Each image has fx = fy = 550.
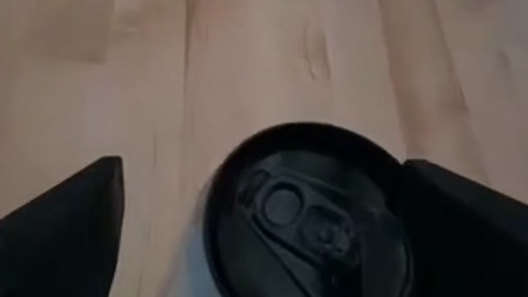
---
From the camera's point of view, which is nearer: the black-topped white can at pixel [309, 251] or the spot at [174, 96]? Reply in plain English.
It's the black-topped white can at pixel [309, 251].

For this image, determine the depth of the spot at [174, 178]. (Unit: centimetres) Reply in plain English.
The depth is 28.9 centimetres.

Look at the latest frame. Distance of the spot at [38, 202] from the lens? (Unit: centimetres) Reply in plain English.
Approximately 8.1 centimetres.

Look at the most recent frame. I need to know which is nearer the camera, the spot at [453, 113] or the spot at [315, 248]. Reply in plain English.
The spot at [315, 248] is nearer the lens.

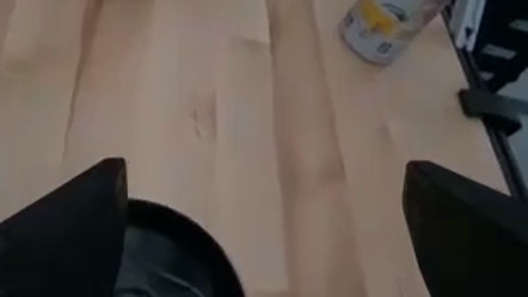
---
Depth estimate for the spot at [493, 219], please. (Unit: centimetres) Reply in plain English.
8.2 centimetres or so.

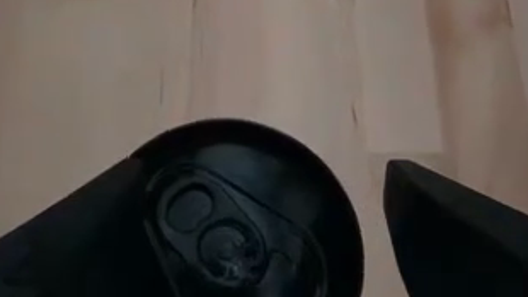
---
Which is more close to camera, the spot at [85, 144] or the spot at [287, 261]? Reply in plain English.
The spot at [287, 261] is in front.

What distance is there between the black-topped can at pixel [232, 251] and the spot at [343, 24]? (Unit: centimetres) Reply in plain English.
Around 22.5 centimetres.

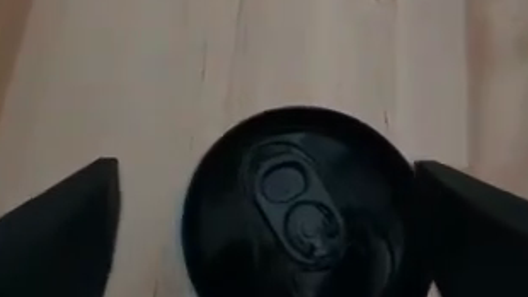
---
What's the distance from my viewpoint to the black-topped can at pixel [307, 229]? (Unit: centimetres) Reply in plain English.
Estimated at 12.1 centimetres.

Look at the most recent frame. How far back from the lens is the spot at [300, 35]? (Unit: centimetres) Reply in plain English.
Roughly 30.9 centimetres from the viewpoint.

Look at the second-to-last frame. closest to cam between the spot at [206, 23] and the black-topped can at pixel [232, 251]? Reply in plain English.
I'd say the black-topped can at pixel [232, 251].

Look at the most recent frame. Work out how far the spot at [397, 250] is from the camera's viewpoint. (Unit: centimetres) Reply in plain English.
Estimated at 12.5 centimetres.

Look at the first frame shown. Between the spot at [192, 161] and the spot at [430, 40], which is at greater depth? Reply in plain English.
Probably the spot at [430, 40].

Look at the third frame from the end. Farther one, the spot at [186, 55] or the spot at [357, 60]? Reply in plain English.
Farther: the spot at [357, 60]

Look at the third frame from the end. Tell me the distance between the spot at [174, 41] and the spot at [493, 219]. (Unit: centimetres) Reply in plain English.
Close to 32.8 centimetres.

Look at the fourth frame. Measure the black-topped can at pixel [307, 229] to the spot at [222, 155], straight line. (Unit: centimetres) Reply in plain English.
I get 2.4 centimetres.

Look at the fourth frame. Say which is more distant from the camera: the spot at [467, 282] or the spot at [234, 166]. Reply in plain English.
Farther: the spot at [234, 166]

